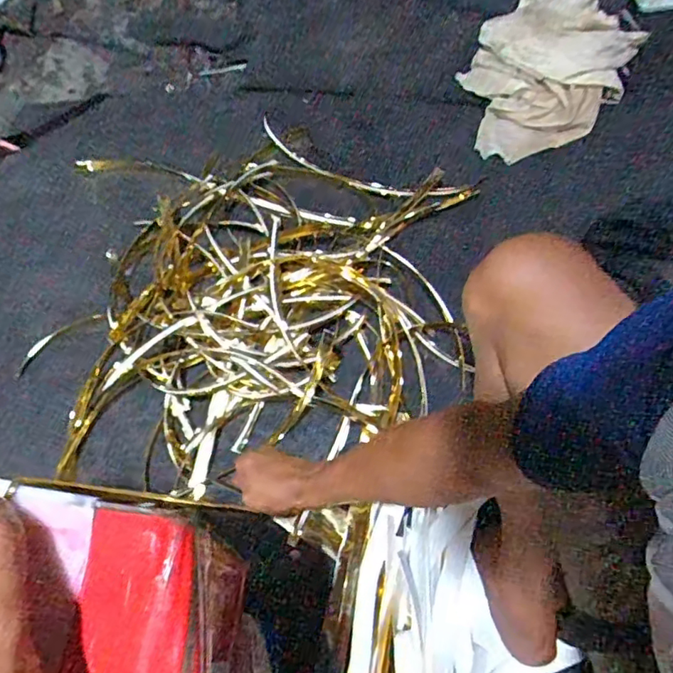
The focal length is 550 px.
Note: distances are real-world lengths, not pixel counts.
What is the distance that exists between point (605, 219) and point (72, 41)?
3.327 ft

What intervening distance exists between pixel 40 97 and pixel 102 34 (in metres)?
0.207

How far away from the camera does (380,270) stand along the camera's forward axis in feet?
2.645

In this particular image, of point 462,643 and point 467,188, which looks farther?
point 467,188

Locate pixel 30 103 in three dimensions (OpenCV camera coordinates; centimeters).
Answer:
(-55.9, -42.6, 101.1)

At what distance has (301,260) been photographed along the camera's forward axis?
31.02 inches

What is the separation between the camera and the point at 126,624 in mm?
239

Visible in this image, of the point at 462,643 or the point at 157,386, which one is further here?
the point at 157,386

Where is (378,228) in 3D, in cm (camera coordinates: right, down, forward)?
(6.2, -16.3, 82.8)

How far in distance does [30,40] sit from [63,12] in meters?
0.127

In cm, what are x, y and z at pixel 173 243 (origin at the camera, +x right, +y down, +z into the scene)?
(-23.6, -13.5, 80.3)

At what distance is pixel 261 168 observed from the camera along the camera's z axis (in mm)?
839

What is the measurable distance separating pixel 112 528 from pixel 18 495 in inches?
1.77

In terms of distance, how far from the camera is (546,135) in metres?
0.891

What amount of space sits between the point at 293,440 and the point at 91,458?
25.1 cm

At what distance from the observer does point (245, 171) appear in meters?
0.856

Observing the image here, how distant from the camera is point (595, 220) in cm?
89.0

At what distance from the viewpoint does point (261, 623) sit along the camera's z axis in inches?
24.58

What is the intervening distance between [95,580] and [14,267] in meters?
0.763

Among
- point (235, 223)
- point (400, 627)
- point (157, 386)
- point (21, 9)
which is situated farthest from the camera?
point (21, 9)

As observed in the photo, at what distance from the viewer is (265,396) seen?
735mm

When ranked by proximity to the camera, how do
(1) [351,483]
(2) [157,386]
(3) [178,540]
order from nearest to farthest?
(3) [178,540]
(1) [351,483]
(2) [157,386]

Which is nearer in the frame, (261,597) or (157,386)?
(261,597)
